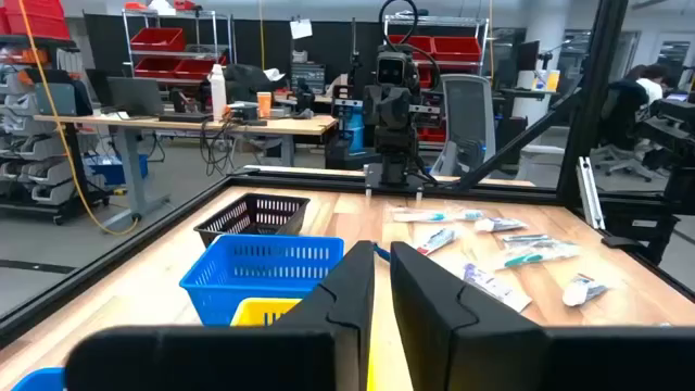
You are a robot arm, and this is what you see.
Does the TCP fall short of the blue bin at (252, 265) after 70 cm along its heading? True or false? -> false
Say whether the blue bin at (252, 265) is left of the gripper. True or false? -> true
